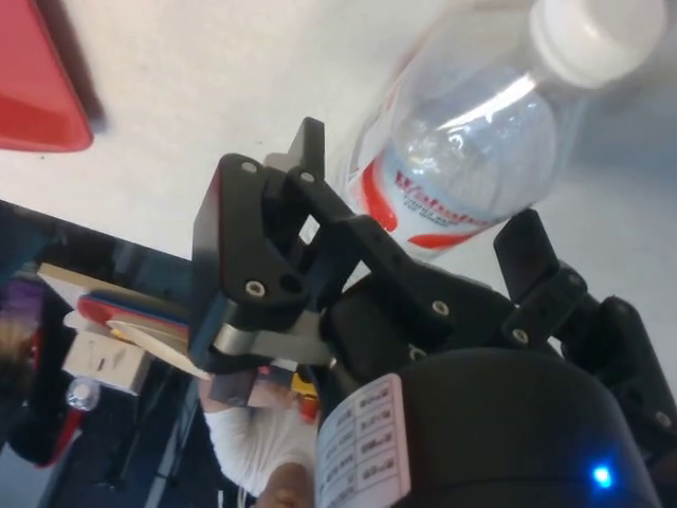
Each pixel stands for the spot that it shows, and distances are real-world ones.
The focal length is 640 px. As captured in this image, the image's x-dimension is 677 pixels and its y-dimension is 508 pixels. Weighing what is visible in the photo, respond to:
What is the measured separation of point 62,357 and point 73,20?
8.405 ft

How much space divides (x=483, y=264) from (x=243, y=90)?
197mm

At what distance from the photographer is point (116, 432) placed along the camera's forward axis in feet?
14.844

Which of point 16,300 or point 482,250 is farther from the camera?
point 16,300

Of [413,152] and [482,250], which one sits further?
[482,250]

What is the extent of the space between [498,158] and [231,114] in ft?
0.565

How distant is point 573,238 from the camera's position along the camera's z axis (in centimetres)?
35.6

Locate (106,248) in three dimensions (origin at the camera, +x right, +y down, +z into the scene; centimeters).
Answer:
(-59.6, -4.4, 164.7)

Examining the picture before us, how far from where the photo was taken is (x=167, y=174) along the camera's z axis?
440 millimetres

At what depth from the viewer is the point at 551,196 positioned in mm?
322

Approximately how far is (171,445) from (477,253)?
14.933 feet

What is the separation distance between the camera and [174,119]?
14.25 inches

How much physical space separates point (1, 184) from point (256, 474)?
1.420 meters

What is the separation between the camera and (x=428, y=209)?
0.235 meters

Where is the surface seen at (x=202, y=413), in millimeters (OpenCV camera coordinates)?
(-979, 1050, 4583)

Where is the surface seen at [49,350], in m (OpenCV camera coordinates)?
(-1.150, 0.337, 2.562)

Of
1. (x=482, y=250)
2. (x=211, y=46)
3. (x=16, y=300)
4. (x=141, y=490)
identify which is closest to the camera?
(x=211, y=46)

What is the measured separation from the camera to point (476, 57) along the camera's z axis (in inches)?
8.06

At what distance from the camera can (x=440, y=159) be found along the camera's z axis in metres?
0.216

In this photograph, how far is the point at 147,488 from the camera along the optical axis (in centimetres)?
450.8

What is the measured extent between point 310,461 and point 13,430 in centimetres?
137.8

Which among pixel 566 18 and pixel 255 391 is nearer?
pixel 566 18

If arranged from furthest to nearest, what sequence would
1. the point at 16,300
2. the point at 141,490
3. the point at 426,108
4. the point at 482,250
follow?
the point at 141,490
the point at 16,300
the point at 482,250
the point at 426,108
